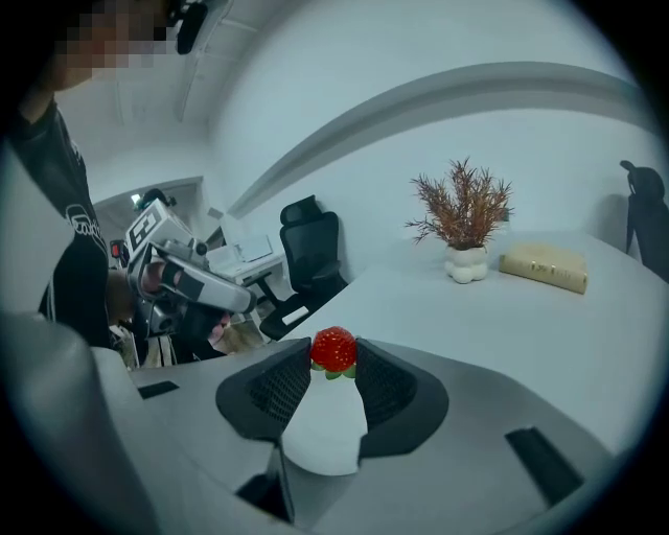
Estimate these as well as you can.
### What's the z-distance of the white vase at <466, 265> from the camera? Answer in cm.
29.0

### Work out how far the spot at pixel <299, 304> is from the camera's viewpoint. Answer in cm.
110.9

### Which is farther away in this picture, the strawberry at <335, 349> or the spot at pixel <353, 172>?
spot at pixel <353, 172>

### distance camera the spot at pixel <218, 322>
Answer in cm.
15.3

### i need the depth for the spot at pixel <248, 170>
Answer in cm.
127.7

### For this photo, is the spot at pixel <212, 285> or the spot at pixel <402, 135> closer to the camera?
spot at pixel <212, 285>

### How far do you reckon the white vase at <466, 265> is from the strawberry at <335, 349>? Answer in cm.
35.2

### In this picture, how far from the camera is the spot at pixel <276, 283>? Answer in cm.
172.8

